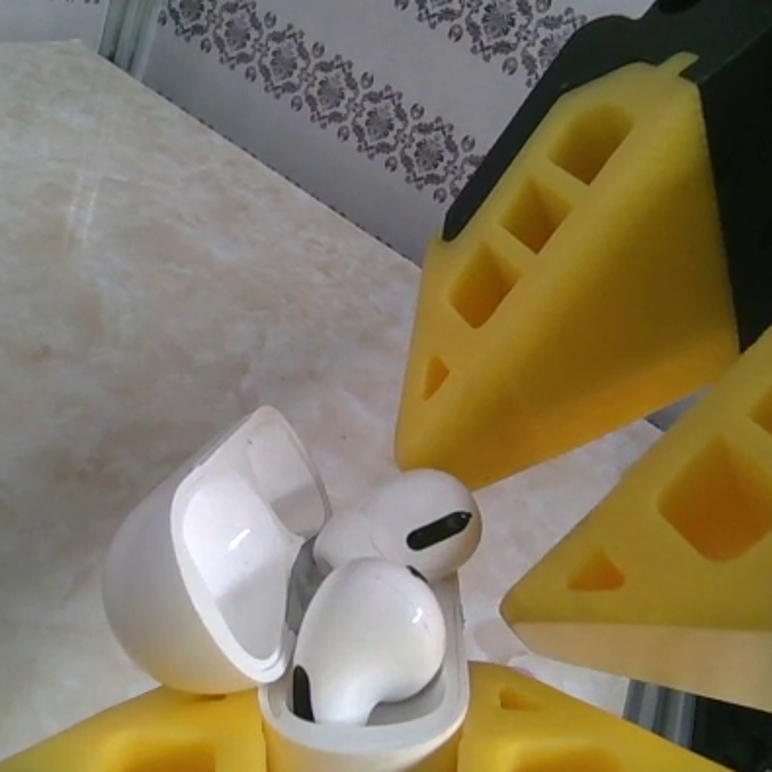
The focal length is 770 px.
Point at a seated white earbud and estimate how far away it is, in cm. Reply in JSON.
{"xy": [368, 649], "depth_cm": 7.5}
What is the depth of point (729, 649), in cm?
7.2
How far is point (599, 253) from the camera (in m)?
0.101
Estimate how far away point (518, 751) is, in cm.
6.9
